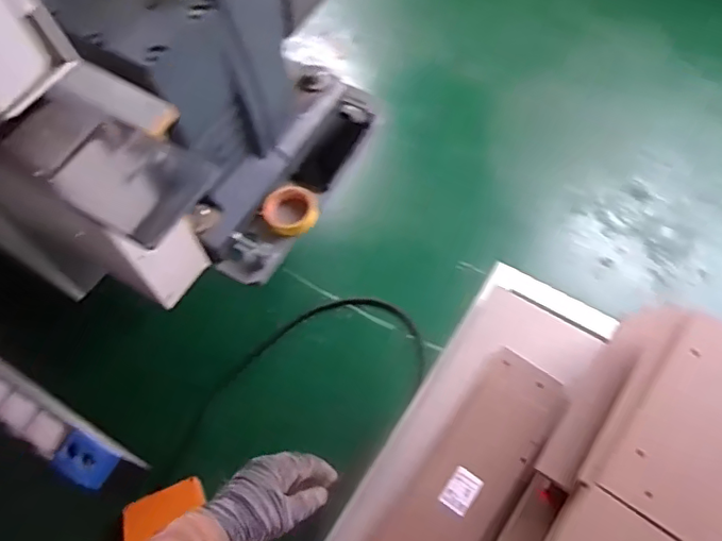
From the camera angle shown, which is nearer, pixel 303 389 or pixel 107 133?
pixel 107 133

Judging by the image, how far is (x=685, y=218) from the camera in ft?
6.684

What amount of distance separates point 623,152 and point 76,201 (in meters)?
1.890

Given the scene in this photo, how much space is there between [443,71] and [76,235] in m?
1.762

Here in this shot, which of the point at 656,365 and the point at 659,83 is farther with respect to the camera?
the point at 659,83

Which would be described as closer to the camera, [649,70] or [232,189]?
[232,189]

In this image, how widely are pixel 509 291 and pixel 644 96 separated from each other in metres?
1.369

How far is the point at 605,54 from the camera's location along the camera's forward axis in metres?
2.118

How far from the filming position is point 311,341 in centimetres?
170.2

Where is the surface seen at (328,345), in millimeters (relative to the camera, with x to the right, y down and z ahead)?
(-93, 218, 1693)

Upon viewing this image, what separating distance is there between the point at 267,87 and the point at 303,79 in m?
0.152

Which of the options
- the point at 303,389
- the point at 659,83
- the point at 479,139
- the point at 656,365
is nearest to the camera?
the point at 656,365

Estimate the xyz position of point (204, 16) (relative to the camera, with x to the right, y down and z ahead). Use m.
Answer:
(-0.219, -0.355, 0.863)

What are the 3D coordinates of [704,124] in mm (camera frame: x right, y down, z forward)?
(1132, -475, 2002)

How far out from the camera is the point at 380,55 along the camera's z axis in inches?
96.86

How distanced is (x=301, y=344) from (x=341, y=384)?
162 mm

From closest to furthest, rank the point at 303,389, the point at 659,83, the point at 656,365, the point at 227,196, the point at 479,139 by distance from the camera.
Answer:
the point at 656,365 < the point at 227,196 < the point at 303,389 < the point at 659,83 < the point at 479,139

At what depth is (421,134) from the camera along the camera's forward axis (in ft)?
7.897

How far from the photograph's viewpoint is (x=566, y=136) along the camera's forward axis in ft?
7.349

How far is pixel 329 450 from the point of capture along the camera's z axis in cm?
160.6

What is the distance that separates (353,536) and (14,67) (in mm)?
767

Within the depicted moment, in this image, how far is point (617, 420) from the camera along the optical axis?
78.7cm

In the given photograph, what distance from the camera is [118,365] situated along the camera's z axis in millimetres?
1614
